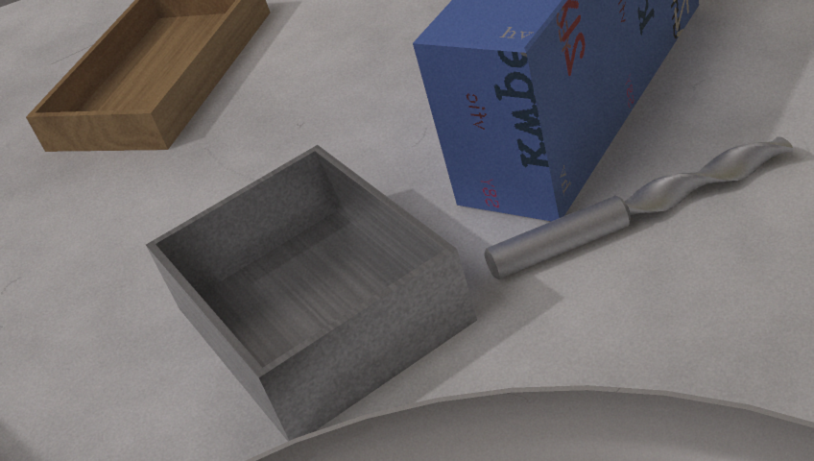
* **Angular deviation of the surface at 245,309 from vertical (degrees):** 90
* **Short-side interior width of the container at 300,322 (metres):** 0.051
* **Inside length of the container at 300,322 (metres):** 0.064
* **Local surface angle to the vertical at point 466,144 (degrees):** 0
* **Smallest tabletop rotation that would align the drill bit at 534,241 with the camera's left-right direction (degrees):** 18
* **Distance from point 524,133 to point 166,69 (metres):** 0.189
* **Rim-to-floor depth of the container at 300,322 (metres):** 0.022
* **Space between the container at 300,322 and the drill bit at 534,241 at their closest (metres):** 0.011
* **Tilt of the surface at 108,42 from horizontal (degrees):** 89
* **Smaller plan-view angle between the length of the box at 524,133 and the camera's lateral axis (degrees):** 60
